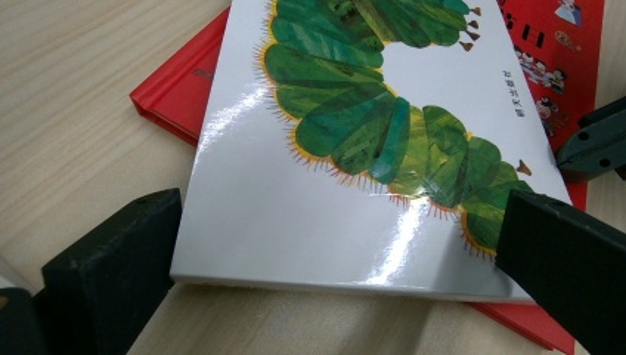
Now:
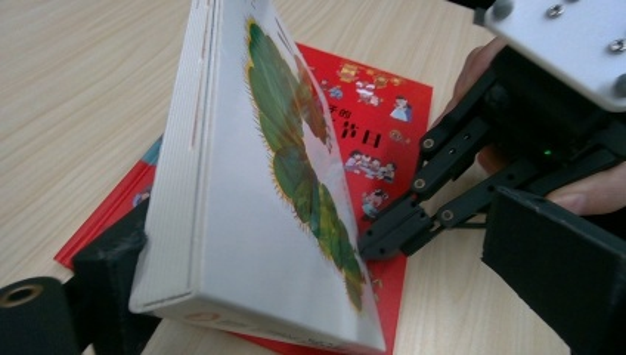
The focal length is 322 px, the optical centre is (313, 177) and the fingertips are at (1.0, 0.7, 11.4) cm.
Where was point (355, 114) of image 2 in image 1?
[509, 2]
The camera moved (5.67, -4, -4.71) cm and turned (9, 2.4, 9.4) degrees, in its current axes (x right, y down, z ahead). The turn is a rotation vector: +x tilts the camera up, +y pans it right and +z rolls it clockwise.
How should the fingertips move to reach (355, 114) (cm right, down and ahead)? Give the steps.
In image 1: (509, 2)
Lens distortion: small
Corrected for the turn = (509, 2) rotated by (-9, -2.4, -9.4) degrees = (454, 41)
Disparity in x = 454 - 355 = 99 px
Pixels from centre = 454 - 313 = 141 px
Depth = (focal length * move right - pixels from centre * move ahead) / disparity = (322 * 5.67 - 141 * (-4.71)) / 99 = (1825.74 - (-664.11)) / 99 = 2489.85 / 99 = 25.1 cm
Right of the camera = (x - centre x) * depth / focal length = (355 - 313) * 25.1 / 322 = 3.3 cm
Down from the camera = (y - centre y) * depth / focal length = (114 - 177) * 25.1 / 322 = -4.9 cm
Offset = (right, down, depth) - fingertips = (3.3, -4.9, 25.1) - (1.0, 0.7, 11.4) = (2.3, -5.6, 13.7) cm
Between the fingers? no
